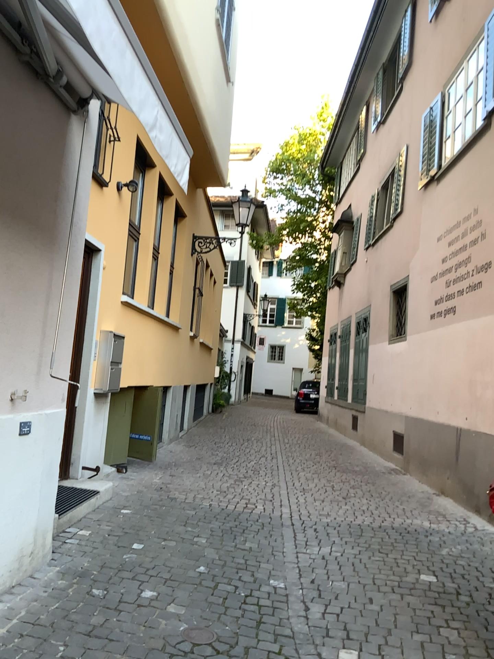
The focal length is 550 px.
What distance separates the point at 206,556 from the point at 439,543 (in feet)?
6.76

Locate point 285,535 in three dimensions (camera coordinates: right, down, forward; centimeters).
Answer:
(33, 180, 461)

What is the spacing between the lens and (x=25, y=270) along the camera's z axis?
3062 millimetres

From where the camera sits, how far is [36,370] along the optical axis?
3223mm

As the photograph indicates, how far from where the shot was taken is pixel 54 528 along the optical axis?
396cm

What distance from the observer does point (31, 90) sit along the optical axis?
2930 mm

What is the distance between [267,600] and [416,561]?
1.47m

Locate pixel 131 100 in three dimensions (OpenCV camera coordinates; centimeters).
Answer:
(-48, -93, 230)

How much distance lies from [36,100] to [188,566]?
3.08 meters

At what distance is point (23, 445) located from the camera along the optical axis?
123 inches

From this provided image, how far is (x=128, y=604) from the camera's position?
307cm

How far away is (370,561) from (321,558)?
0.38m

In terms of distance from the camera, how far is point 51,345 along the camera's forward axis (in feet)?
11.1

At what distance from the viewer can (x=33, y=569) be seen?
3.29 m

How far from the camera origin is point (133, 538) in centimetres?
411

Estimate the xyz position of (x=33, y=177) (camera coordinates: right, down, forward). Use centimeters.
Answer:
(-119, -81, 305)
